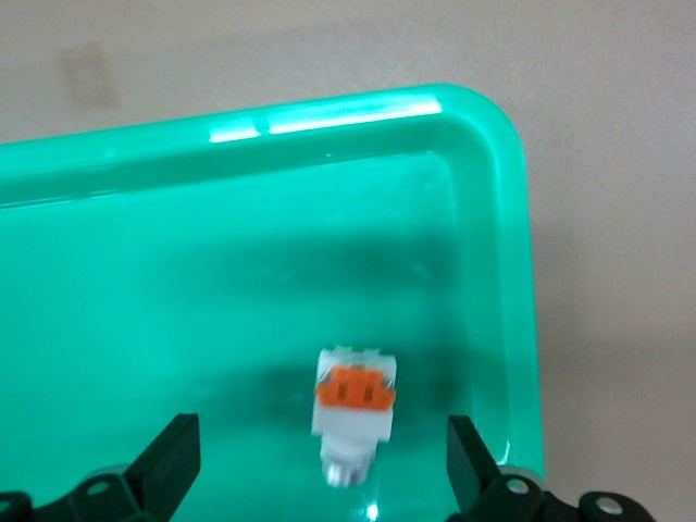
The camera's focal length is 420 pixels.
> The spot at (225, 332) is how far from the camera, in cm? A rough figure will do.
~22 cm
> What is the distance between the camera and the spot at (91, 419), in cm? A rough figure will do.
~23 cm
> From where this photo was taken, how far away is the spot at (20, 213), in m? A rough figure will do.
~0.21 m
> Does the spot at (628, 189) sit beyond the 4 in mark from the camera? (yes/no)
Yes
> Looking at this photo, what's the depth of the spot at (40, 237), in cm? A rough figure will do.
~21 cm
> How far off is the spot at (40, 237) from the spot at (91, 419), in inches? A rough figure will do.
~4 in
